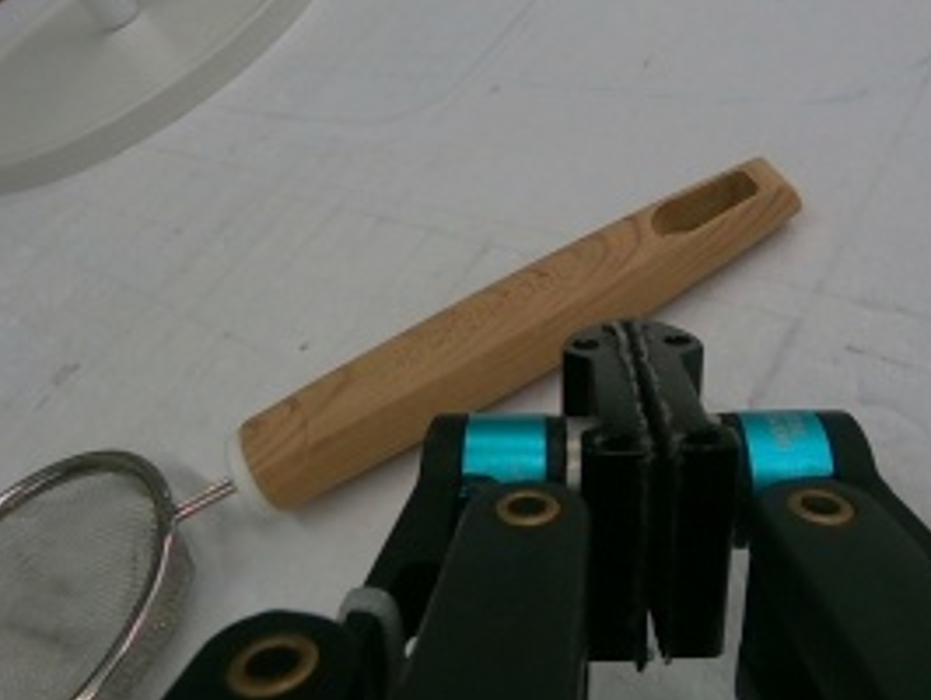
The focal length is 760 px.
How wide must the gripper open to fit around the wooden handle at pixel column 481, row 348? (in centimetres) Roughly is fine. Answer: Roughly 2cm
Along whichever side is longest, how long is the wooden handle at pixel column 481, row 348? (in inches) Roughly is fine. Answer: Roughly 5in
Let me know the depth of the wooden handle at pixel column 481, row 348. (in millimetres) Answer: Roughly 144mm
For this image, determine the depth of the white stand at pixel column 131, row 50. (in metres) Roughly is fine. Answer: Roughly 0.33m
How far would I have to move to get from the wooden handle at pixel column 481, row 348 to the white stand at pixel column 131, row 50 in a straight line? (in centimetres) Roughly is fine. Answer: Roughly 29cm
